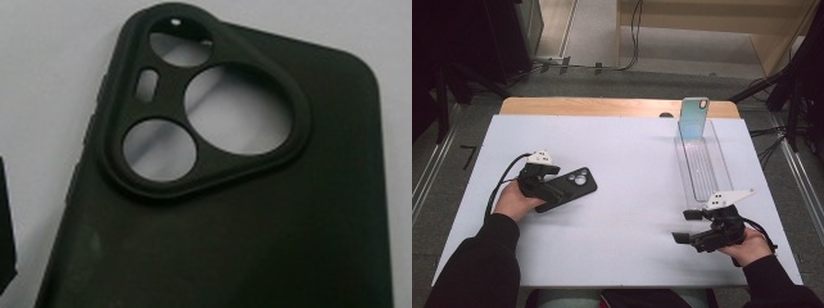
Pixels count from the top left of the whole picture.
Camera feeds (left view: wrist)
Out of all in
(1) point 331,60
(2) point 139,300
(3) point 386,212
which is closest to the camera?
(2) point 139,300

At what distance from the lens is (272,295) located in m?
0.103

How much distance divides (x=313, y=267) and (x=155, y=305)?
0.037m

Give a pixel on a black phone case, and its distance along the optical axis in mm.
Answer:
(225, 267), 105 mm

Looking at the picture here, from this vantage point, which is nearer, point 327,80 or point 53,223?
point 53,223

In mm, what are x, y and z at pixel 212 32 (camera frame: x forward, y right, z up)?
(138, 2, 35)

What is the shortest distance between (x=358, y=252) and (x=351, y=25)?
91 mm

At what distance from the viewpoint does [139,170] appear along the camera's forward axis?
0.125m

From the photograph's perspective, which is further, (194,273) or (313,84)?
(313,84)

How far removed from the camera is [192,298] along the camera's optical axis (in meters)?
0.100

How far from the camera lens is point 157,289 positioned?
3.91 inches

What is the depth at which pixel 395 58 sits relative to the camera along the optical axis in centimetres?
16.6

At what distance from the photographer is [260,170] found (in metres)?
0.117

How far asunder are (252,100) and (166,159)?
0.034 m

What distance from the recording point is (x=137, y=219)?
0.107 m

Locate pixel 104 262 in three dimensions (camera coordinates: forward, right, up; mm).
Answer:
(100, -21, -23)

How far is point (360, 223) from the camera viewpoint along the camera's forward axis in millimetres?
116
